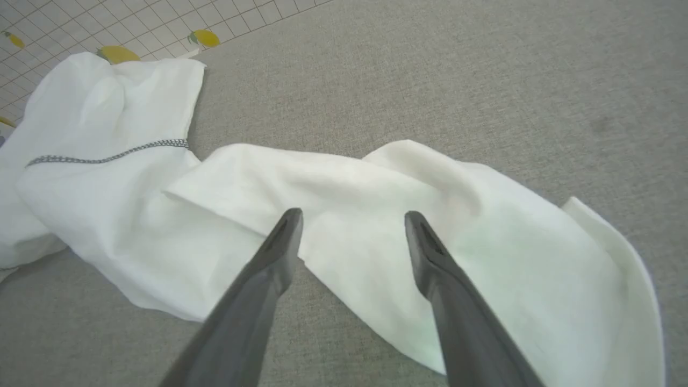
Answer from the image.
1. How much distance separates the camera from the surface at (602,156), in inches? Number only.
5.1
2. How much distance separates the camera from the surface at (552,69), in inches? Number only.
6.2
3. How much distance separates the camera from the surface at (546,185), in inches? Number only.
5.1
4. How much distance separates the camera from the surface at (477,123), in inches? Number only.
6.0
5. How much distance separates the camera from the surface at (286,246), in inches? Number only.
3.4
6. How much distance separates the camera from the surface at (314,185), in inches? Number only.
5.5
